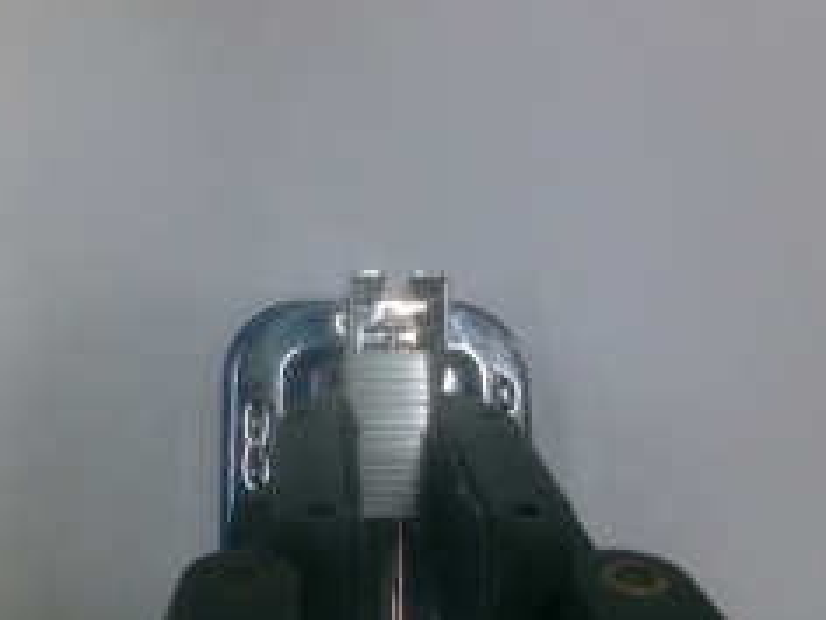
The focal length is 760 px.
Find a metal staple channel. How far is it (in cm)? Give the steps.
Position in the image: (386, 432)
Opposite edges: (388, 352), (388, 516)
Size in the image = 516 - 352 = 164 px
True size ~ 2.2 cm
Depth = focal length * true size / size in the image = 760 * 2.2 / 164 = 10.2 cm
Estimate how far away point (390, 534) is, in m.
0.094
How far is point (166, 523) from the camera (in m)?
0.145
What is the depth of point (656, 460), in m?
0.150
